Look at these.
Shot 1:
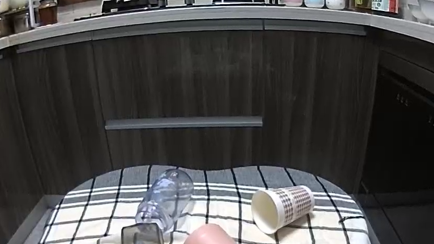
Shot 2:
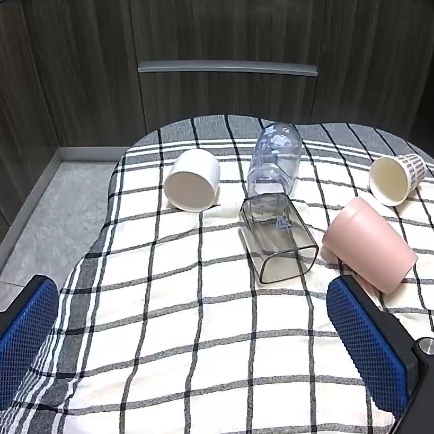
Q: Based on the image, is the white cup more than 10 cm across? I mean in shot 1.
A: no
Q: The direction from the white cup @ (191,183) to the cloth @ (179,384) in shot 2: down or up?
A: down
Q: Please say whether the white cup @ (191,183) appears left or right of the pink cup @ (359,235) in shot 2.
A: left
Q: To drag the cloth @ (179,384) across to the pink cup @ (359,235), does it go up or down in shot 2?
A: up
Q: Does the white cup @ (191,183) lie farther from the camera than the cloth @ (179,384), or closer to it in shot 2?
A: farther
